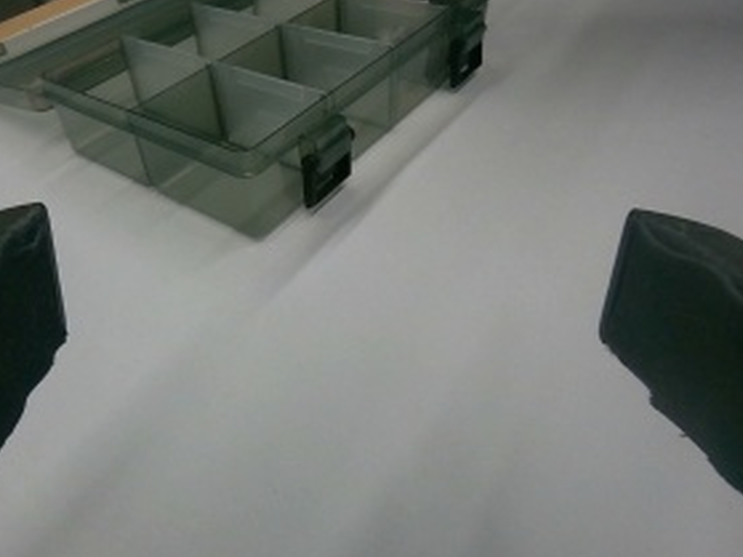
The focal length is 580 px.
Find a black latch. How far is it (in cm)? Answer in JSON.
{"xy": [326, 145], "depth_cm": 21.8}
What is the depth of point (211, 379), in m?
0.18
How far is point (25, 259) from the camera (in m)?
0.08
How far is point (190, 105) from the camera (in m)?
0.25
